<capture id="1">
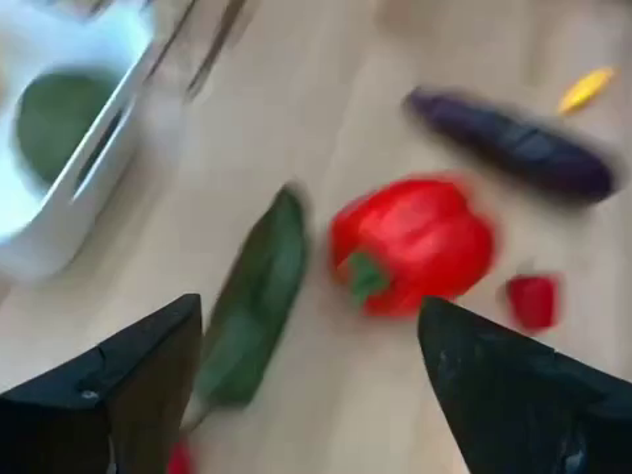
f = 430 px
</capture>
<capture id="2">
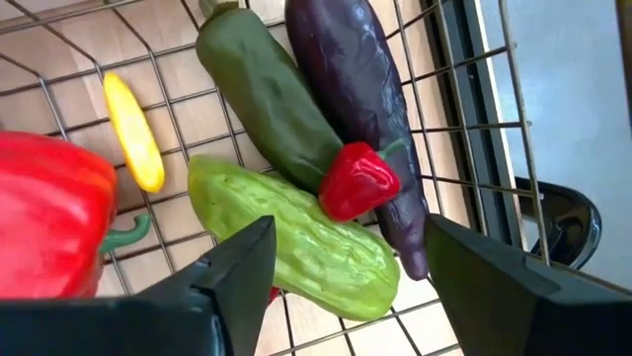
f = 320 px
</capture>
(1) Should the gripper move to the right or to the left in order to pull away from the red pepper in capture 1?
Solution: left
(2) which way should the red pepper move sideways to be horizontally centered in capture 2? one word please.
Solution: right
